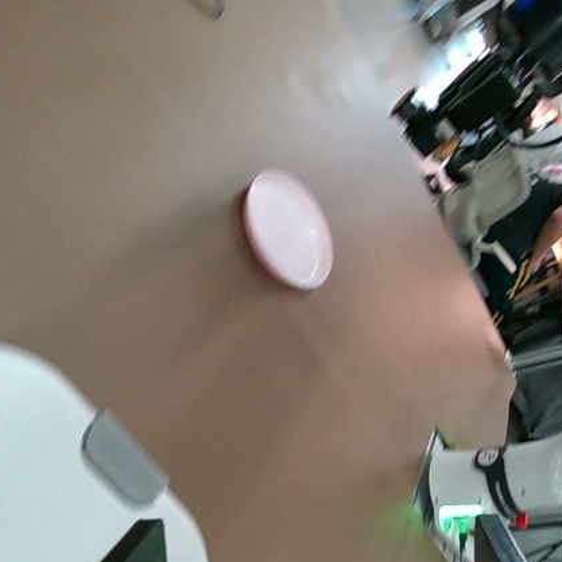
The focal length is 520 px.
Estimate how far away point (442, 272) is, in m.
1.300
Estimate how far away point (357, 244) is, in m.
0.979
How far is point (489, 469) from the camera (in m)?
0.888
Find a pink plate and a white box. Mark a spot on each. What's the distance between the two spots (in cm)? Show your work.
Pink plate: pixel (287, 229), depth ≈ 79.9 cm
White box: pixel (16, 445), depth ≈ 27.9 cm
Offset across the image ≈ 22.8 cm
Depth offset = 79.9 − 27.9 = 52.0 cm
Straight-line distance = √(offset across the image² + depth offset²) = √(22.8² + 52.0²) = 56.8 cm
